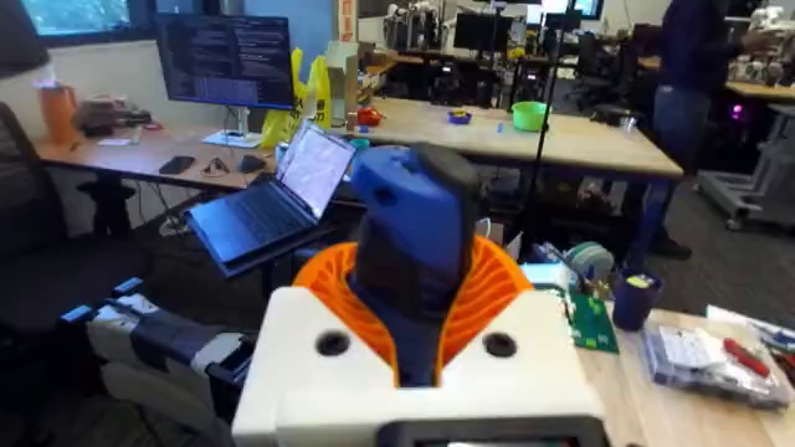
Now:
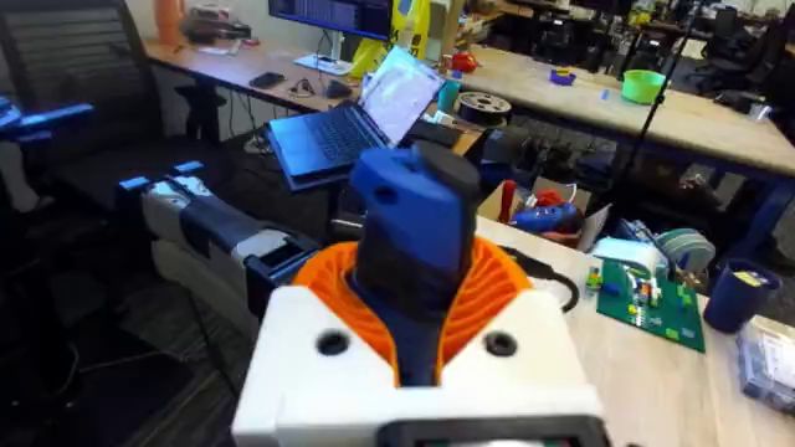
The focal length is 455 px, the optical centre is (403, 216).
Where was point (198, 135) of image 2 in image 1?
[107, 232]
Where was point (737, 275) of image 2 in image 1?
[629, 280]
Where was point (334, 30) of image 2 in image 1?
[238, 105]
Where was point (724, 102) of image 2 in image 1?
[599, 119]
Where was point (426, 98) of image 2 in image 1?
[343, 164]
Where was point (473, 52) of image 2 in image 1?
[376, 106]
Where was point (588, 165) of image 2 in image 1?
[498, 191]
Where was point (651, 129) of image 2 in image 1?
[544, 154]
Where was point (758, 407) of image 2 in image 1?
[667, 392]
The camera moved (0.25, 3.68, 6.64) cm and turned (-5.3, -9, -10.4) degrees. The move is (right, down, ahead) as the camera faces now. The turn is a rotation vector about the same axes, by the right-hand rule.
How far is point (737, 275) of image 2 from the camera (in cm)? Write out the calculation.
Match in image 1: (629, 280)
Lens distortion: small
With the camera's turn undone = (629, 280) rotated by (5.3, 9, 10.4) degrees = (709, 291)
Disparity in x = 709 - 737 = -28 px
Pixels from centre = 709 - 403 = 306 px
Depth = (focal length · move right - pixels from centre · move ahead) / disparity = (455 · 0.25 - 306 · 6.64) / (-28) = (113.75 - 2031.84) / (-28) = -1918.09 / (-28) = 68.5 cm
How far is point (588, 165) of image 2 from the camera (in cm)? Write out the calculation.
Match in image 1: (498, 191)
Lens distortion: small
With the camera's turn undone = (498, 191) rotated by (5.3, 9, 10.4) degrees = (584, 172)
Disparity in y = 172 - 165 = 7 px, too small to triangulate
Estimated depth ≈ 287.6 cm
